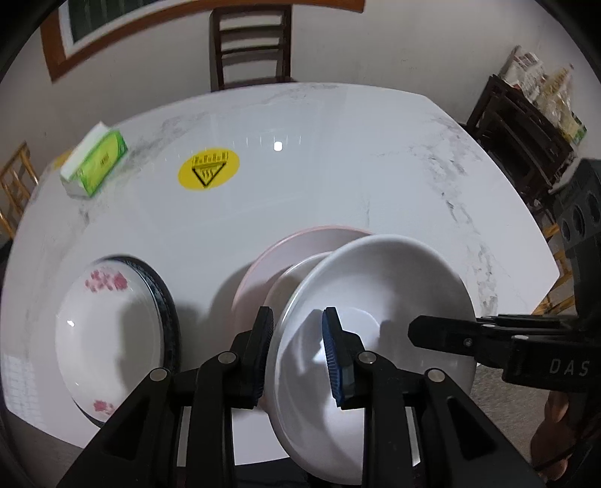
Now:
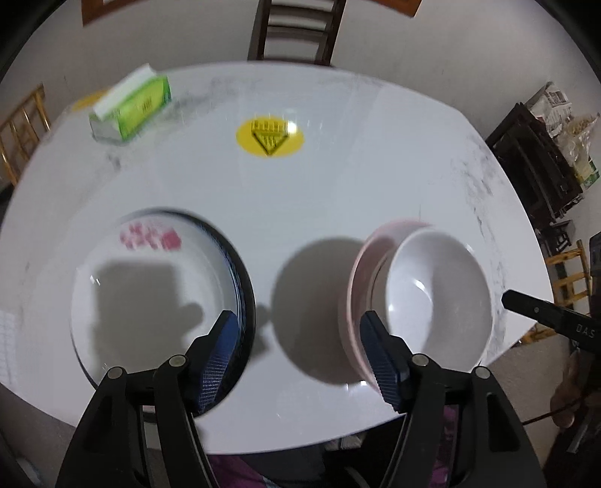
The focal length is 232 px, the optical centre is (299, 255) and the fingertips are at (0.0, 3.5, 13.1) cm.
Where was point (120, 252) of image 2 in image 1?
[87, 295]
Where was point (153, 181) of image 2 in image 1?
[113, 229]
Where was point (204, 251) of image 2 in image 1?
[141, 288]
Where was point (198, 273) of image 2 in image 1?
[141, 307]
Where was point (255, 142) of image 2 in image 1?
[194, 177]
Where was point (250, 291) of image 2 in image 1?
[176, 319]
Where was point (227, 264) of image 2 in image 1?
[153, 298]
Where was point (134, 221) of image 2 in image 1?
[93, 269]
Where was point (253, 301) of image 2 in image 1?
[178, 328]
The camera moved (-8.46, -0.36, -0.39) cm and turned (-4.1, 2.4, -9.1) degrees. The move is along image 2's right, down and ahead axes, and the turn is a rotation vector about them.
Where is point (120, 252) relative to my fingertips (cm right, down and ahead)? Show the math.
Same point in image 1: (87, 295)
Lens distortion: too large to triangulate
Depth ≈ 17.7 cm
Right of the camera ≈ -17.5 cm
Down from the camera ≈ -0.3 cm
Offset = (right, down, depth) − fingertips = (-17.5, -0.3, 17.7) − (0.0, 3.5, 13.1) = (-17.5, -3.8, 4.6) cm
Would the fingertips close on that exact spot? no
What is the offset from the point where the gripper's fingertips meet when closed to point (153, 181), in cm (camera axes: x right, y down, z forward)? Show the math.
Same point in image 1: (113, 229)
Lens distortion: too large to triangulate
Depth ≈ 24.3 cm
Right of the camera ≈ -18.6 cm
Down from the camera ≈ -9.5 cm
Offset = (right, down, depth) − fingertips = (-18.6, -9.5, 24.3) − (0.0, 3.5, 13.1) = (-18.6, -13.0, 11.2) cm
Would the fingertips close on that exact spot? no
